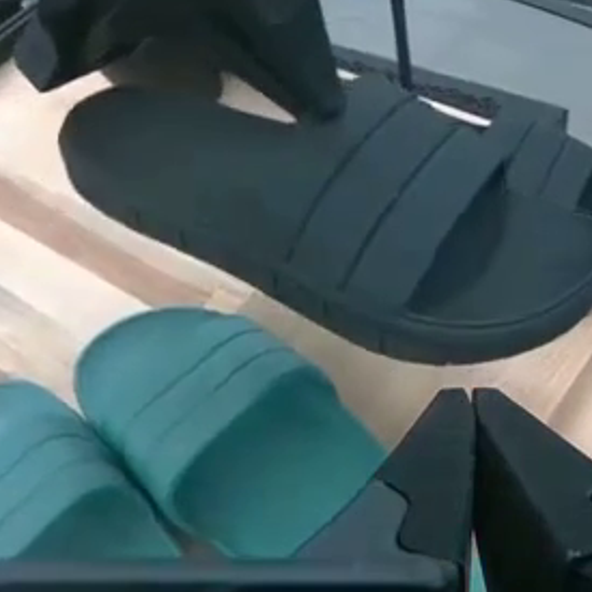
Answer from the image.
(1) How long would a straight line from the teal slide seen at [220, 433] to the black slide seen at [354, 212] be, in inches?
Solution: Approximately 5.4 inches.
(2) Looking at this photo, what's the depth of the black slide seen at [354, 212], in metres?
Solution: Approximately 0.247 metres.
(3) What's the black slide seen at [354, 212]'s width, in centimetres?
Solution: Approximately 9.2 centimetres.
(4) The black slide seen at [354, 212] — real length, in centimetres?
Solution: Approximately 20.0 centimetres.
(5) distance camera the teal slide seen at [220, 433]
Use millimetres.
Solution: Approximately 321 millimetres.
